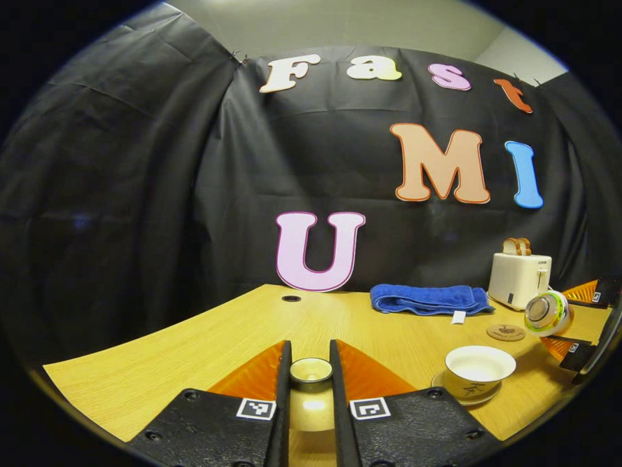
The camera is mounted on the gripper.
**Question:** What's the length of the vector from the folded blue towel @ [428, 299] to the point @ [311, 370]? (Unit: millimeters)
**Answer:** 487

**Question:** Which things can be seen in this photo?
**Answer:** There is a wooden table, a blue towel, a white toaster with bread, a white bowl-like cup on a saucer, a round coaster, colourful letters, a black curtain, a small item in the near gripper, and a second gripper holding a round-ended object.

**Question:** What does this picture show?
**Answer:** A gripper holds a small pale yellow object over a wooden table with household items on it, in front of a black curtain decorated with colourful letters.

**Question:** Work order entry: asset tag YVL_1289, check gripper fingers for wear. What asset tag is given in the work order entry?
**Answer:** The asset tag is YVL_1289.

